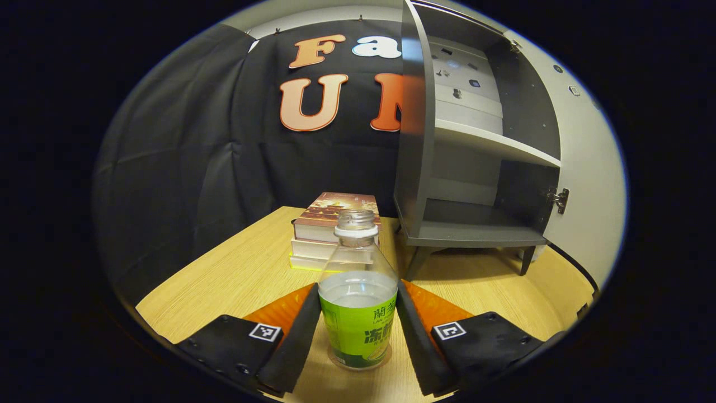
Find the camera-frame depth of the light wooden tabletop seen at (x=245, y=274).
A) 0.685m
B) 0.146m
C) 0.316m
C
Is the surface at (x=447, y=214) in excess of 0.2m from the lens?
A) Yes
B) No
A
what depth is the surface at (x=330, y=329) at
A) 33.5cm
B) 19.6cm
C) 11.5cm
C
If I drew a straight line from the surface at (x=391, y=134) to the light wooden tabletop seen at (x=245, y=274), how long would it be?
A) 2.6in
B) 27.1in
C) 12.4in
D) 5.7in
B
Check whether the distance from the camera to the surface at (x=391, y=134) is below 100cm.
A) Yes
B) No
A
